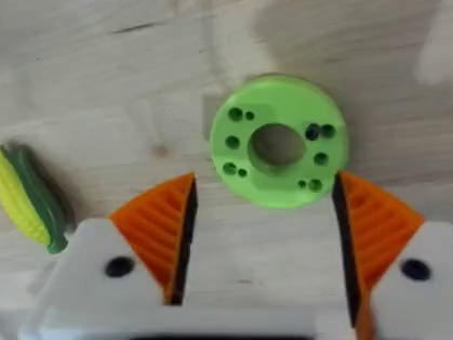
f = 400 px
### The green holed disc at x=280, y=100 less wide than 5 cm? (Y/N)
N

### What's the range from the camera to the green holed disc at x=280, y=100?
The estimated depth of the green holed disc at x=280, y=100 from the camera is 24 cm.

